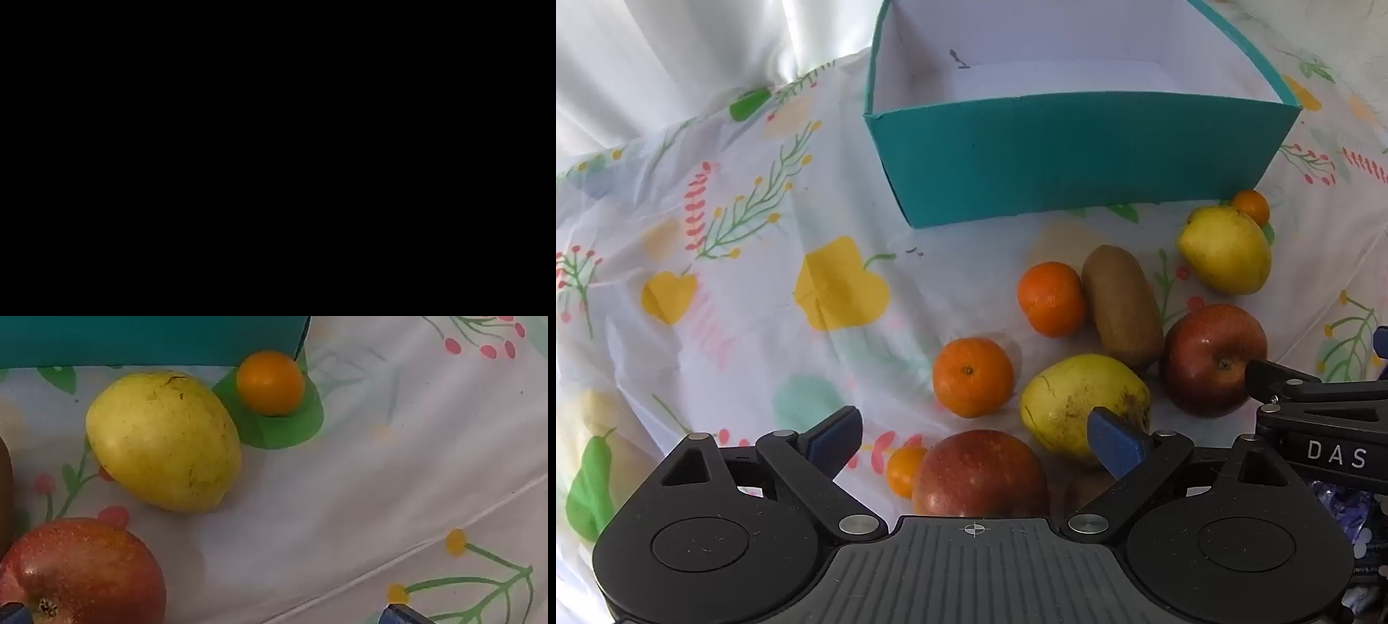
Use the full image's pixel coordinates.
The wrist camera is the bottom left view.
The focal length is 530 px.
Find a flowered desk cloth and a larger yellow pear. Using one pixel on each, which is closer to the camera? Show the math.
Flowered desk cloth: at (444, 501), depth ≈ 25.2 cm
Larger yellow pear: at (165, 452), depth ≈ 19.9 cm
Compare the depths: 19.9 < 25.2
Answer: larger yellow pear
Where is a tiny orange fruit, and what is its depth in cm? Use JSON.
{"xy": [271, 383], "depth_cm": 24.6}
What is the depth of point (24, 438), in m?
0.252
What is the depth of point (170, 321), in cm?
24.1
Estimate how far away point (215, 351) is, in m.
0.263
